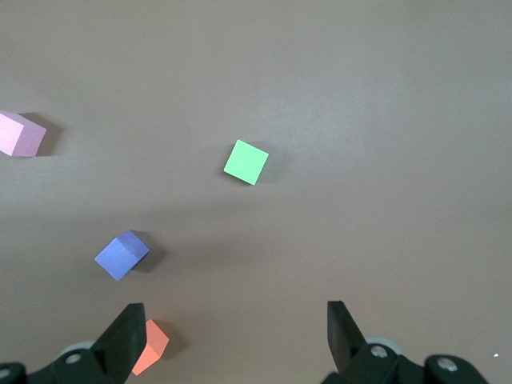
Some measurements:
What's the green block's width, in cm?
6.3
What distance separates the green block from the camera, in cm?
54.0
